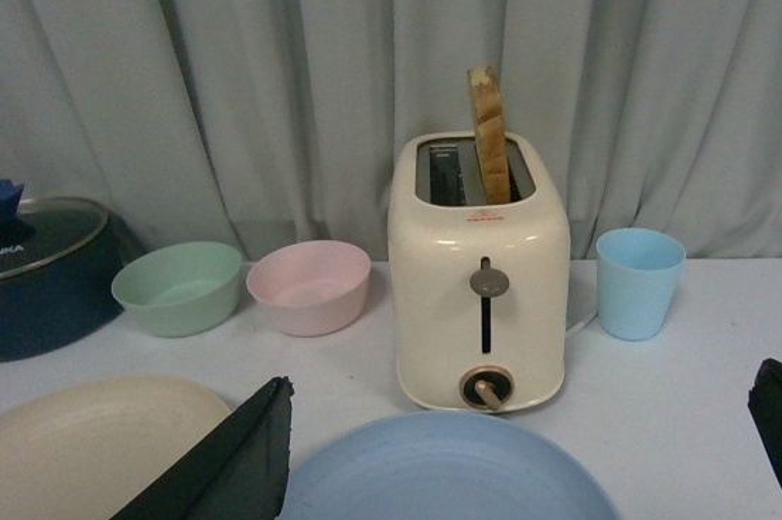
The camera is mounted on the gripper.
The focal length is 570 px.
I want a half-size crop that excludes the part of the beige plate seen at (86, 445). Which half do I discard, left or right? left
To put the beige plate seen at (86, 445) at the image centre by sliding the object itself, should it move left or right? right
If the image were wrongly displayed as its mirror image, which way would one look from the cream toaster seen at (478, 269) to find the light blue cup seen at (637, 314), right or left? left
Is it true that the light blue cup seen at (637, 314) is anywhere but the right half of the image? no
